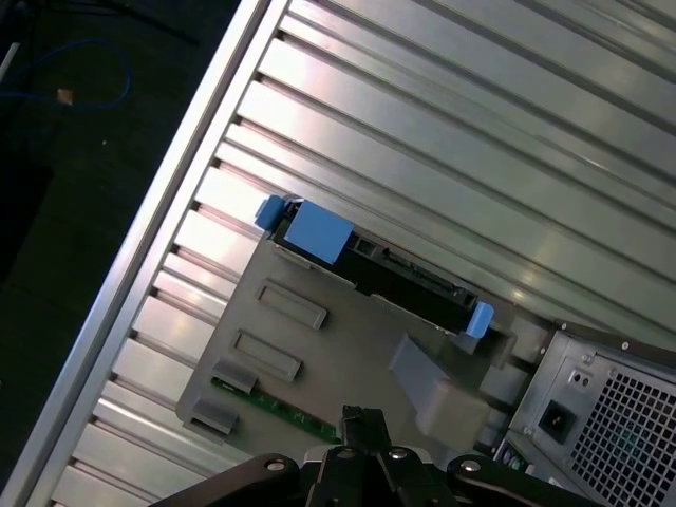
Question: Is the metal table at pixel (454, 107) nearer than 800 mm to the camera or not?
Answer: yes

Question: Compute the depth of the spot at pixel (644, 205) in camera coordinates. In mm, please.
Answer: 353

Question: Does the spot at pixel (154, 128) appear closer to the camera than the spot at pixel (437, 219) in this picture?
Answer: no

Question: Distance of the spot at pixel (412, 463) from the lens (mm)?
Answer: 106

Question: I'm wondering how far the spot at pixel (154, 128) is from the metal table at pixel (454, 107). In mm, please.
Answer: 1056

Question: nearer the camera? the spot at pixel (549, 137) or the spot at pixel (395, 479)
Answer: spot at pixel (395, 479)

